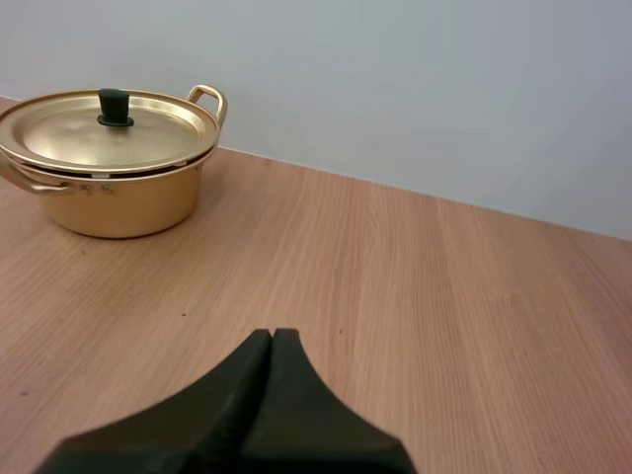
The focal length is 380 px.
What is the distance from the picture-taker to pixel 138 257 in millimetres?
308

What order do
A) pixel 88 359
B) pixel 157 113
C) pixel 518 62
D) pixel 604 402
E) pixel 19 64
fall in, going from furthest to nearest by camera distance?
pixel 19 64 > pixel 518 62 > pixel 157 113 > pixel 604 402 > pixel 88 359

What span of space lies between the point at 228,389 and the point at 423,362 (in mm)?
227

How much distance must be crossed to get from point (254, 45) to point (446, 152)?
0.815 feet

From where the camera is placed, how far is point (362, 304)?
310 mm

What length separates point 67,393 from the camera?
0.697 feet

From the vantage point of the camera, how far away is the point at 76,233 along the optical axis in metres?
0.317

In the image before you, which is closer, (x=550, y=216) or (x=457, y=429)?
(x=457, y=429)

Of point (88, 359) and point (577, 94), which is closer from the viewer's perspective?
point (88, 359)

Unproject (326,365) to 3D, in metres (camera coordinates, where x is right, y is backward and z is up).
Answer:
(0.005, -0.257, -0.084)

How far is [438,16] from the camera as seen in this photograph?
37.0 centimetres

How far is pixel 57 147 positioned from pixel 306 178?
25.6cm

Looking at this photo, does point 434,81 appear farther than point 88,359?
Yes

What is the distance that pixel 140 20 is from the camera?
414 mm

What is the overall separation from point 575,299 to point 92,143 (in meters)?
0.447

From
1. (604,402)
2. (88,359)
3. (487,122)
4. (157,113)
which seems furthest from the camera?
(487,122)

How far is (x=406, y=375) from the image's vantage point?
26.2 centimetres

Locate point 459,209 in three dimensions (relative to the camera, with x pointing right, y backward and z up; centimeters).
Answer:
(17.4, -47.0, 3.8)

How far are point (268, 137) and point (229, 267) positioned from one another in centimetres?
21.6

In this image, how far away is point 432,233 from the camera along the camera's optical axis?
415 millimetres

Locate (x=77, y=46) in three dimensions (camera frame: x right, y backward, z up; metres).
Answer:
(-0.281, -0.442, 0.227)

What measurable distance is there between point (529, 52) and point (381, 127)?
162 mm

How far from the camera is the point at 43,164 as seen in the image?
10.08 inches
